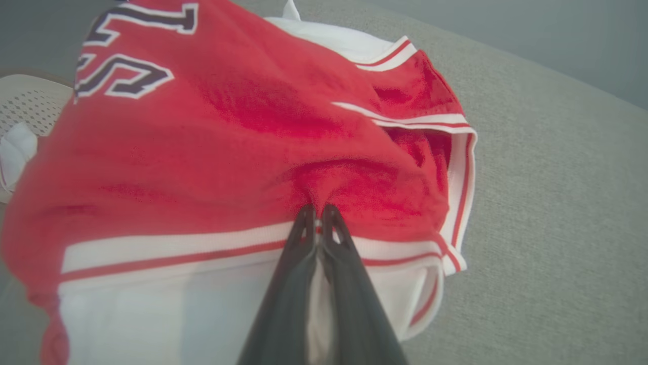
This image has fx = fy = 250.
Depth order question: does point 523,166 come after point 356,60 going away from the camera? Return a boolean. true
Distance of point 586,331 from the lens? 6.3 inches
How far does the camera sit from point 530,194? 7.3 inches
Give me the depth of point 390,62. 6.6 inches
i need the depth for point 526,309 6.2 inches
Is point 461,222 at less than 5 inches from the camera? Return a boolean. false
